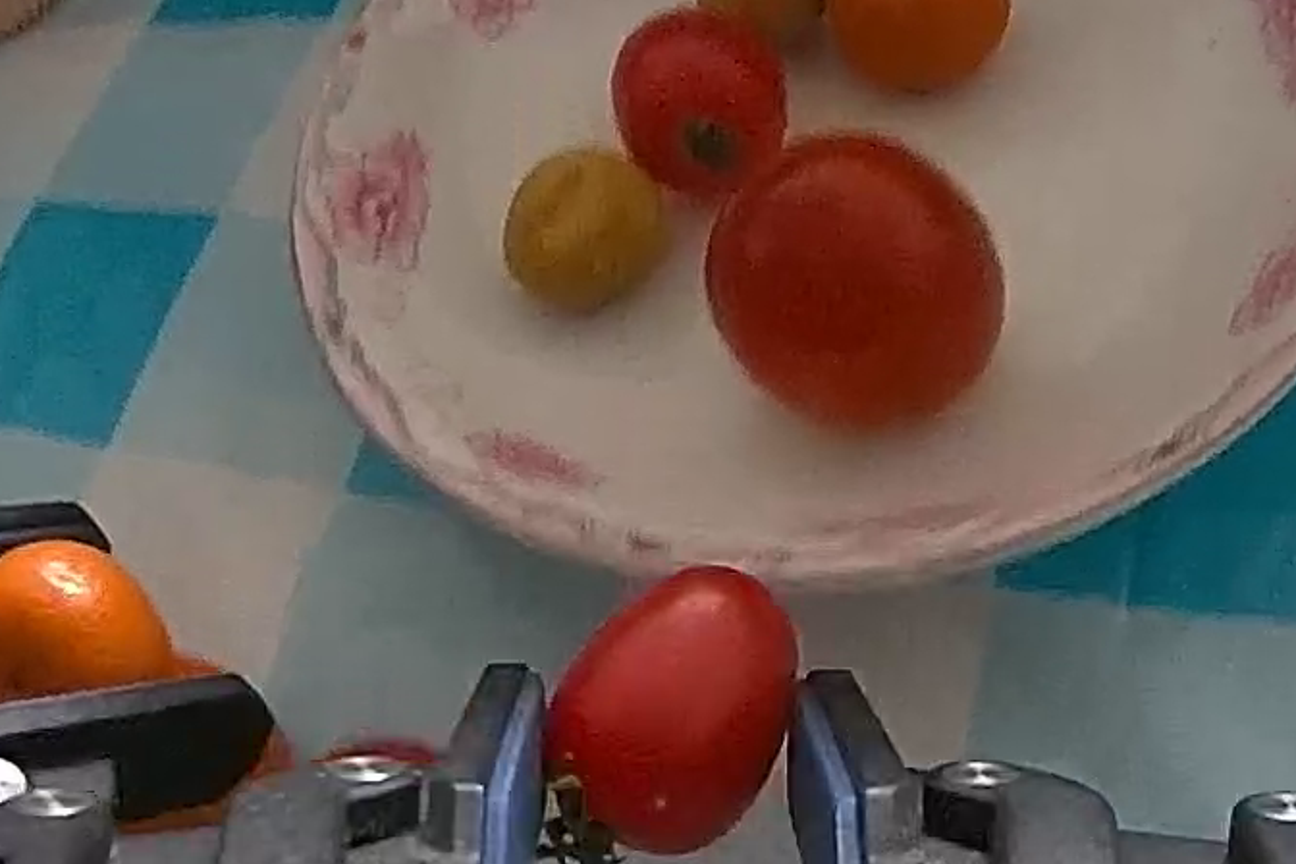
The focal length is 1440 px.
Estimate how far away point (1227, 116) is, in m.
0.222
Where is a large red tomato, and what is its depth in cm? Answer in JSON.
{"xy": [847, 272], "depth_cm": 19.1}
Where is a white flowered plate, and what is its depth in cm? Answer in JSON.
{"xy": [1181, 141], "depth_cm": 22.5}
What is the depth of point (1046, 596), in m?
0.200
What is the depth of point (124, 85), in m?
0.324
